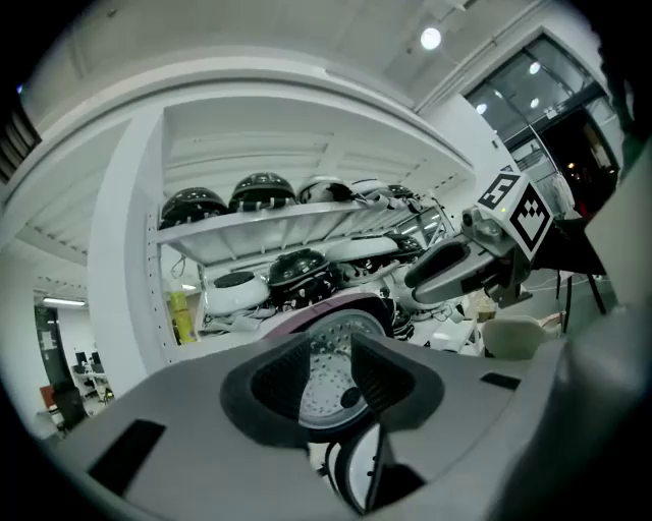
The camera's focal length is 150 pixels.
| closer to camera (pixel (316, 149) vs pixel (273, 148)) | pixel (273, 148) |
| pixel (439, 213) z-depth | 4 ft |
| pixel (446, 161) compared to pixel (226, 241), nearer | pixel (226, 241) |
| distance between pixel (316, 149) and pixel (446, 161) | 7 ft |
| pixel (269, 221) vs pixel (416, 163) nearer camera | pixel (269, 221) |
